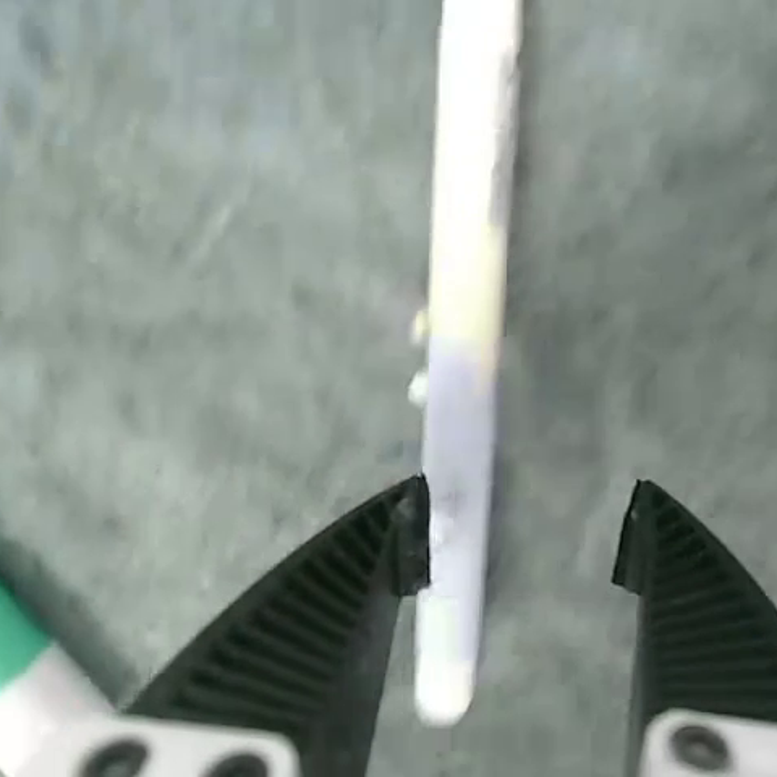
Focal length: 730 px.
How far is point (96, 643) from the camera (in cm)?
14.7
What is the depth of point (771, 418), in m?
0.138
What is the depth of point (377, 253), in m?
0.127
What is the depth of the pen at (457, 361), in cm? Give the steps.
Real size: about 1.2 cm
Edges: (426, 359), (497, 364)
Apparent size = sqrt((497 - 426)^2 + (364 - 359)^2) = 71 px
Distance = focal length * real size / apparent size = 730 * 1.2 / 71 = 12.3 cm
